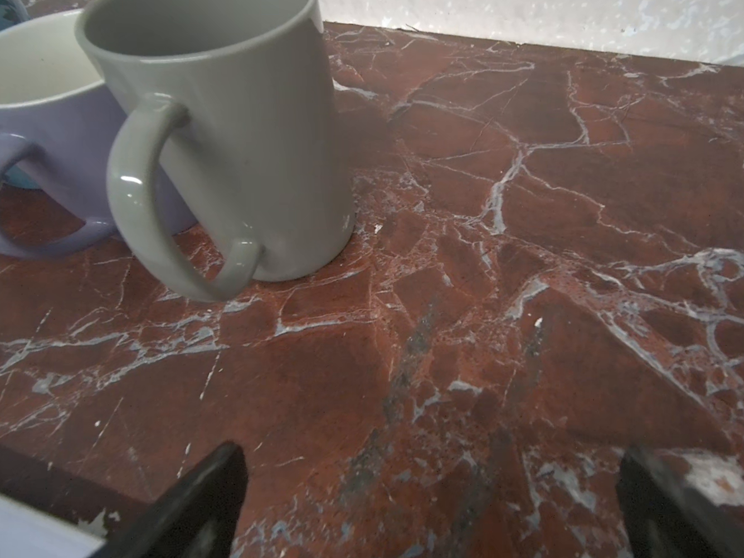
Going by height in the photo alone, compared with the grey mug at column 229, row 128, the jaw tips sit lower.
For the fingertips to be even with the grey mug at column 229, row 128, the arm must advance 72 mm.
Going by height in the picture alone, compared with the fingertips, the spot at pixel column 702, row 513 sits lower.
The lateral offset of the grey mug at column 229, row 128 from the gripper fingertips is 66 mm to the left.
